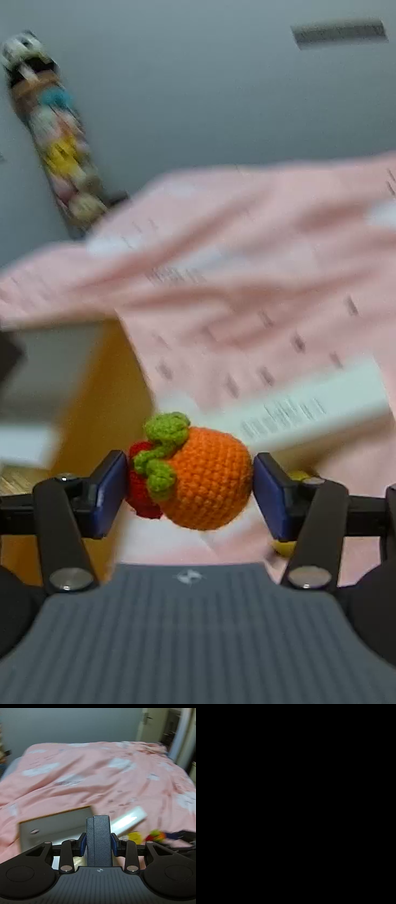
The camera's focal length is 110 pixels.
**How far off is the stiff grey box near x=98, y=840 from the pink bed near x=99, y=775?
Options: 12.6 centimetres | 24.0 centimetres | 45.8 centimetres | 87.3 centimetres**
45.8 centimetres

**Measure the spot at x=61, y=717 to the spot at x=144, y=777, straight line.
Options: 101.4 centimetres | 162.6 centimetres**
162.6 centimetres

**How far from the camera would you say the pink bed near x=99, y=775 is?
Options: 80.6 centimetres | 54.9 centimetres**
54.9 centimetres

